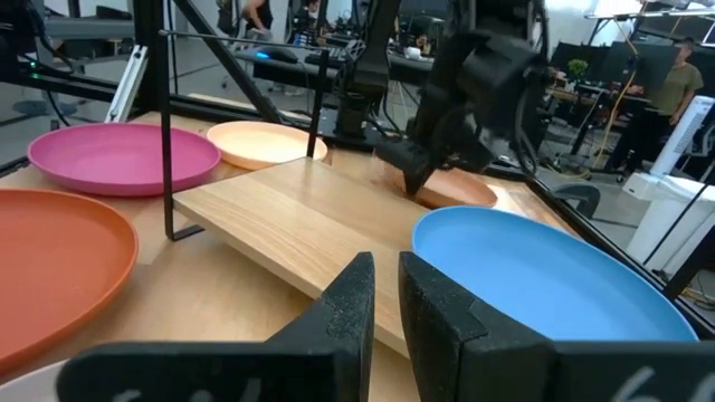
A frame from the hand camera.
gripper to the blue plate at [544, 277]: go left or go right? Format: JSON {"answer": "right"}
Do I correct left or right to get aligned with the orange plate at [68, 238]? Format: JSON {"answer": "left"}
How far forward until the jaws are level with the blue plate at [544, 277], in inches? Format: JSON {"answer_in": 7.5}
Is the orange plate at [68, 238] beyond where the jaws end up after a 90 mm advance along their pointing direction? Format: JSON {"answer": true}
